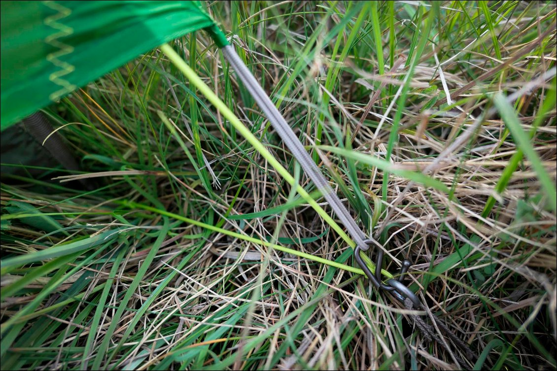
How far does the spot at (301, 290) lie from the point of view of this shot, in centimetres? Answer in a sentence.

From where the picture was taken, the spot at (301, 290) is about 34.0 centimetres away.

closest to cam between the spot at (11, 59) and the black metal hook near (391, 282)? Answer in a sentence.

Comparing the spot at (11, 59) with the black metal hook near (391, 282), the nearer to the camera is the spot at (11, 59).

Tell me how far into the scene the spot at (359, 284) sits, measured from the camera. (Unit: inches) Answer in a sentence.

The camera sees the spot at (359, 284) at a depth of 12.9 inches.

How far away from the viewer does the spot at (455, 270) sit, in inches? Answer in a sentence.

The spot at (455, 270) is at a depth of 13.0 inches.

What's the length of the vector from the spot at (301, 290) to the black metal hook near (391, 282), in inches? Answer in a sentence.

distance from the spot at (301, 290) to the black metal hook near (391, 282) is roughly 2.9 inches

